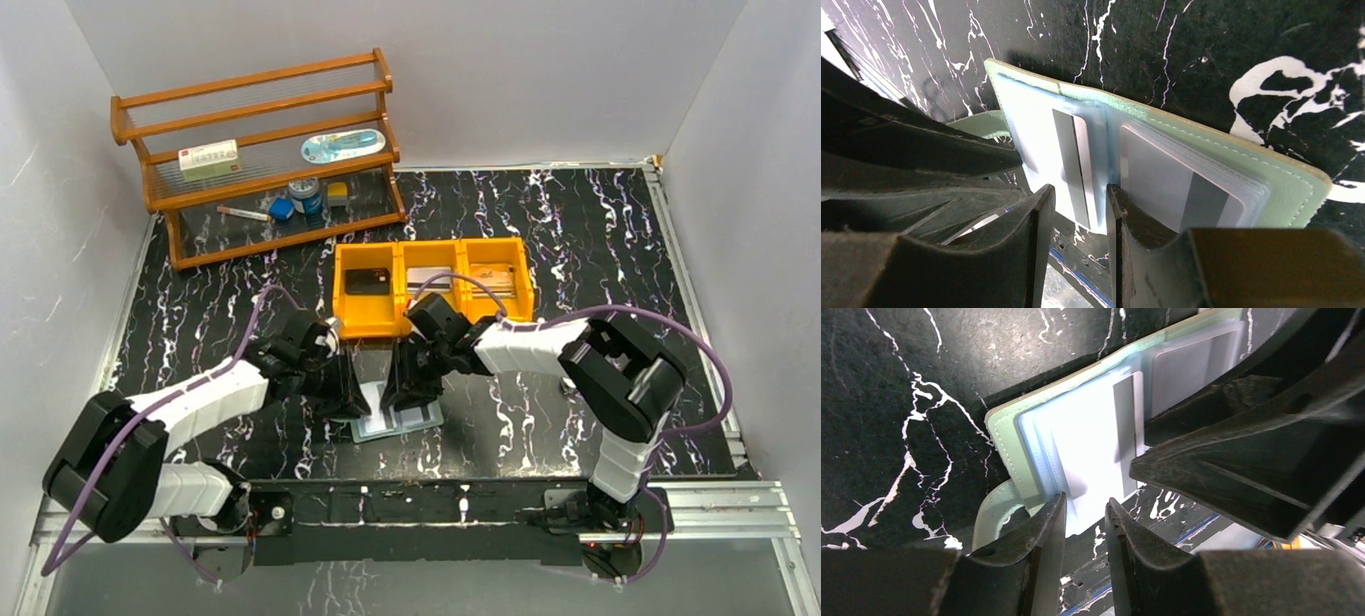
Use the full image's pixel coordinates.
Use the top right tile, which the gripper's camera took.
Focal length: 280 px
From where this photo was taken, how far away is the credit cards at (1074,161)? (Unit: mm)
Estimated at 144 millimetres.

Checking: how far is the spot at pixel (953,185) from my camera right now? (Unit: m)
That's 0.136 metres.

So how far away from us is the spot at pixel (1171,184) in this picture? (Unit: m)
It's about 0.111 metres away.

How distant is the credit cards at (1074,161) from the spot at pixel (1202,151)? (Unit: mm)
Approximately 67 millimetres.

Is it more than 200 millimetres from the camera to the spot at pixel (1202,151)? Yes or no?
no

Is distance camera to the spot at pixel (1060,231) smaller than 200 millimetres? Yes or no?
no

